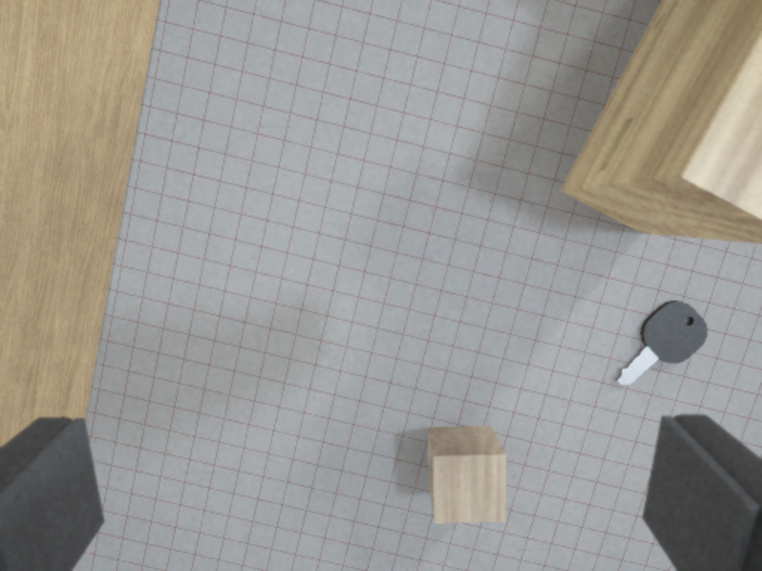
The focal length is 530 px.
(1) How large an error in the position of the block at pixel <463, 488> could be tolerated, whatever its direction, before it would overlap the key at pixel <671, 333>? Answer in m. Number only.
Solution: 0.057
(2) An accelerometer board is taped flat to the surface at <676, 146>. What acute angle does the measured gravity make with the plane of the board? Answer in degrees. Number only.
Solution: 0
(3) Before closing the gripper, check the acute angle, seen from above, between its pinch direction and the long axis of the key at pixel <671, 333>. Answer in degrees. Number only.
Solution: 45
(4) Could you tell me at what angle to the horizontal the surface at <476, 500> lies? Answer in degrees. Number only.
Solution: 0
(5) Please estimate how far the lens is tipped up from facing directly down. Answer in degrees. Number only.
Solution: 8
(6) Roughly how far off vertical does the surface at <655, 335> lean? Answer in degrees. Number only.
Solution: 90
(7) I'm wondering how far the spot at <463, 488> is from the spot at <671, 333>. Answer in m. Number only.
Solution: 0.109
